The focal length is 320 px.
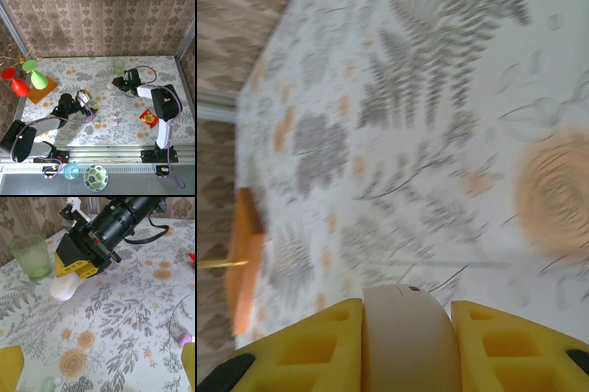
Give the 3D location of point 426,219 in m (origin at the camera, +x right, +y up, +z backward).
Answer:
(0.018, -0.013, -0.177)

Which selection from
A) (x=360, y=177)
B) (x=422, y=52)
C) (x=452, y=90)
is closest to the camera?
(x=452, y=90)

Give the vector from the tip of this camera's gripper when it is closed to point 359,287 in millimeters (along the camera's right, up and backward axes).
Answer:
(-30, -32, -143)

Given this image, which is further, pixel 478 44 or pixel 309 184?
pixel 309 184

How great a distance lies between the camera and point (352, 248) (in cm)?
24.6

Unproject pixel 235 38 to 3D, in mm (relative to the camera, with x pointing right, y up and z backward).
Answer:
(-238, 238, -488)

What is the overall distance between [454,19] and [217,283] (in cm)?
69.2

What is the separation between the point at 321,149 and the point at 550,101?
0.714ft

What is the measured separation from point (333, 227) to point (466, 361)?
218mm

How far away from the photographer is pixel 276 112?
0.423m

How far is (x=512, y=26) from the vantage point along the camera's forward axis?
0.134 metres

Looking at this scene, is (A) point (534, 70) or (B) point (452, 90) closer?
(A) point (534, 70)

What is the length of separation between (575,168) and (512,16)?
0.073 metres

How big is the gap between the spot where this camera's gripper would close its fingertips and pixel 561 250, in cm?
6.4

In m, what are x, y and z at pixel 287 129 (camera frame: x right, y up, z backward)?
(-0.125, 0.079, -0.382)

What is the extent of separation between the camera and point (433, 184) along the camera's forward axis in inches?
6.82

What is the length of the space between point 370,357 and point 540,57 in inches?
4.84

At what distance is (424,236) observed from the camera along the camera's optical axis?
178 millimetres

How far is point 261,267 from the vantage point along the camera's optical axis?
466 mm

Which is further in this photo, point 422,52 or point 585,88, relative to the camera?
point 422,52

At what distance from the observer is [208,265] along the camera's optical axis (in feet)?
1.641

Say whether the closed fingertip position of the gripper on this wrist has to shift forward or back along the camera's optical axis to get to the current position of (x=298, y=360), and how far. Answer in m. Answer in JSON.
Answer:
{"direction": "back", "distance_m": 0.021}

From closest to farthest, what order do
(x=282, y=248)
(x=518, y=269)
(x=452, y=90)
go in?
(x=518, y=269), (x=452, y=90), (x=282, y=248)

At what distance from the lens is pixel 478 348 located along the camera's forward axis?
6.4 cm

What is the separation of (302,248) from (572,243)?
271mm

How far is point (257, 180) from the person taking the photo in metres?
0.497

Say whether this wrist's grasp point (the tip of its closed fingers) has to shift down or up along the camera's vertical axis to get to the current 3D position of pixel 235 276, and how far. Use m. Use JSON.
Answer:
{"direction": "down", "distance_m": 0.096}
